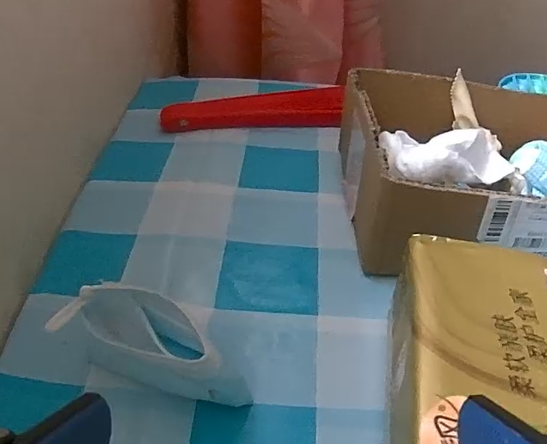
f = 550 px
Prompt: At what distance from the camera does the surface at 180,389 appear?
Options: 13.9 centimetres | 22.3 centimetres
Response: 22.3 centimetres

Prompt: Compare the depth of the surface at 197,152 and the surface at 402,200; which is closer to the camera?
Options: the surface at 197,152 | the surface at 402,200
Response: the surface at 402,200

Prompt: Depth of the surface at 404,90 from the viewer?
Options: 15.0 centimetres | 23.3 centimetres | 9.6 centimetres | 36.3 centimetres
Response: 36.3 centimetres

